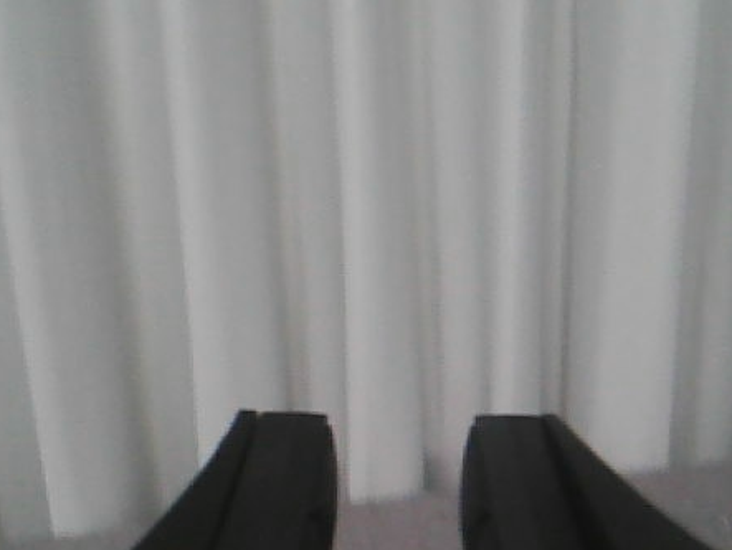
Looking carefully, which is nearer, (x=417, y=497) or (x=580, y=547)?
(x=580, y=547)

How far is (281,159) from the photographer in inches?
26.43

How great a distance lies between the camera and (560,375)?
0.770 metres

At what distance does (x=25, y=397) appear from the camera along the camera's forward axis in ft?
2.380

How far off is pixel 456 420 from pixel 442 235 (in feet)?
0.623

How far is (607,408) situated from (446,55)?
0.364 meters

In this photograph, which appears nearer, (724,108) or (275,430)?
(275,430)

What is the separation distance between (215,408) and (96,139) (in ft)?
0.813

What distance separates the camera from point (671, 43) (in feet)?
2.155

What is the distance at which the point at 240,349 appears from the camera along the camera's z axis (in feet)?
2.322

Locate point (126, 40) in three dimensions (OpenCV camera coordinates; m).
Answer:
(-0.183, -0.180, 0.635)

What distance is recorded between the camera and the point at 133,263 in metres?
0.703

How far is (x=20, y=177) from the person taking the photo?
652mm

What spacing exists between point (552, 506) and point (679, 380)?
739 millimetres

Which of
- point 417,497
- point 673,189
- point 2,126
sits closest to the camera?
point 2,126

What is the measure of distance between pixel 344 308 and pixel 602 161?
25.6cm

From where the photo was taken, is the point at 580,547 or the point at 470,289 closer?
the point at 580,547

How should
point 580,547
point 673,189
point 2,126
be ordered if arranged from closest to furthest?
point 580,547
point 2,126
point 673,189

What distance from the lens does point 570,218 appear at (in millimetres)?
710

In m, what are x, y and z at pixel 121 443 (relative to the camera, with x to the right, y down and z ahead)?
(-0.220, 0.152, 0.745)

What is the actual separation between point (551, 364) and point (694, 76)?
0.282 meters

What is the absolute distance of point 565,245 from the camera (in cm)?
72.1

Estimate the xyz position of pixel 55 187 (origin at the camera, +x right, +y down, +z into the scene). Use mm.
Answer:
(-245, -69, 659)
